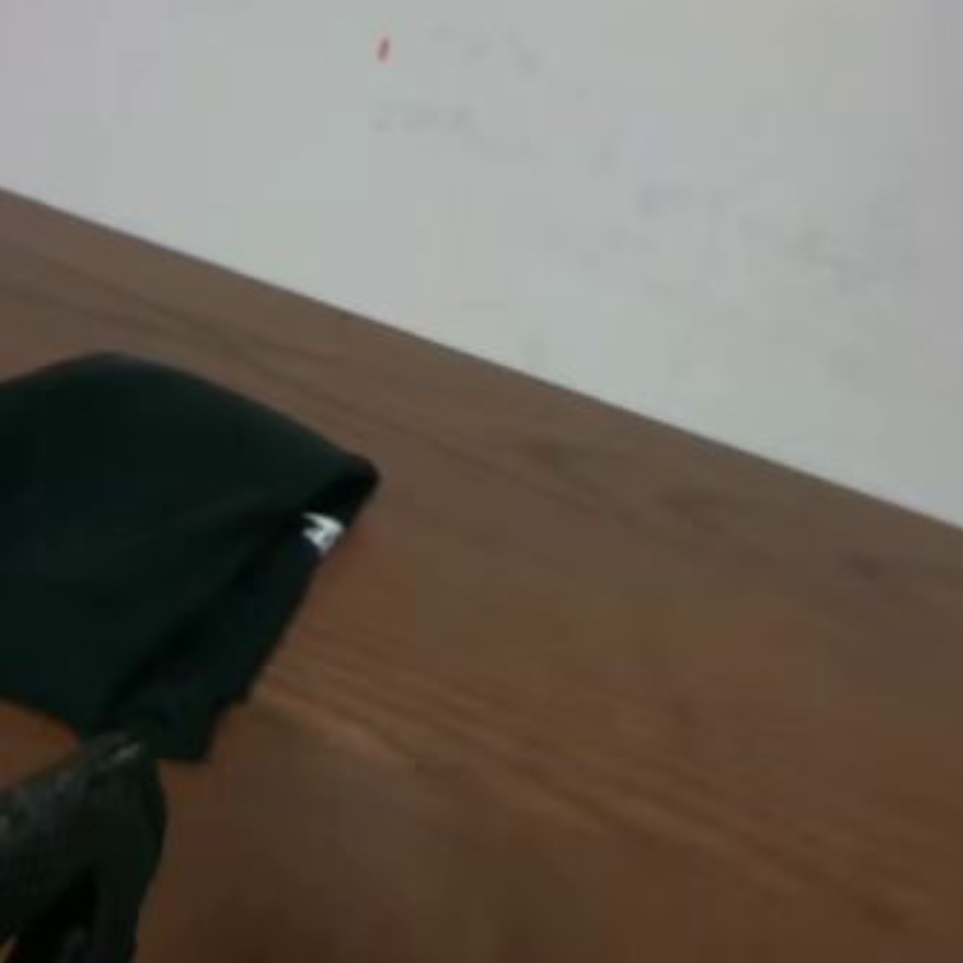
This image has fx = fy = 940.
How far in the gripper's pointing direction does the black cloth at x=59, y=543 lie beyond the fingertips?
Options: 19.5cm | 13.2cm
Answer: 19.5cm
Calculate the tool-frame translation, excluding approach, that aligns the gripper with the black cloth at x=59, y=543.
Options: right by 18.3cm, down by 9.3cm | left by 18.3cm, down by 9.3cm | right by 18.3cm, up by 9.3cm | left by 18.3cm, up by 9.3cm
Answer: left by 18.3cm, down by 9.3cm
